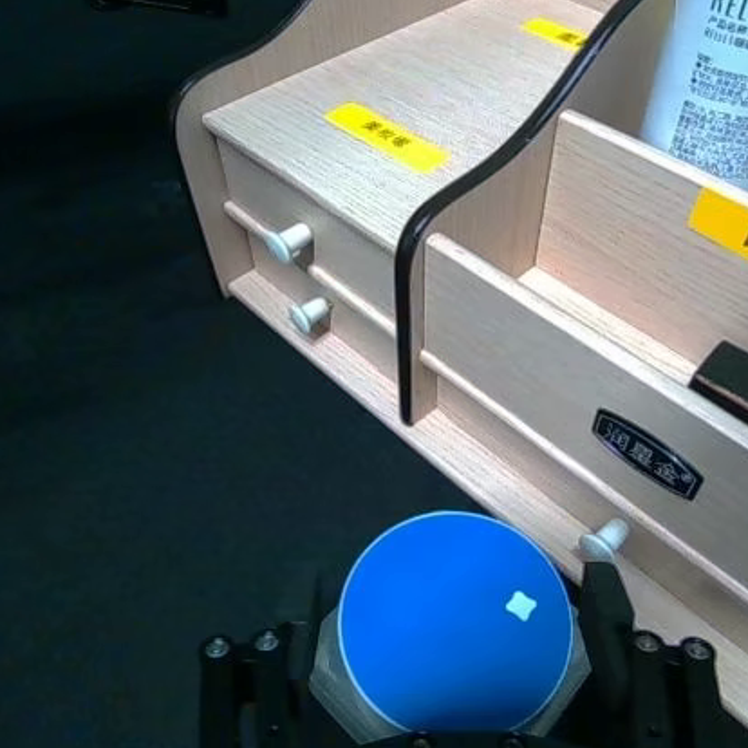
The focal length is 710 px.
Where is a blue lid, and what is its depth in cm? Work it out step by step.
Pixel: (456, 627)
Opposite edges: (338, 621), (571, 621)
Size in pixels = 571 − 338 = 233 px
True size ≈ 5.3 cm
Distance from the camera = focal length × true size ÷ size in pixels = 710 × 5.3 ÷ 233 = 16.2 cm
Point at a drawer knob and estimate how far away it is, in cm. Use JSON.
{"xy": [288, 243], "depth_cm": 24.0}
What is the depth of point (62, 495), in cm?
24.6
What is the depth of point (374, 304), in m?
0.239
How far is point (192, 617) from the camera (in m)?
0.218
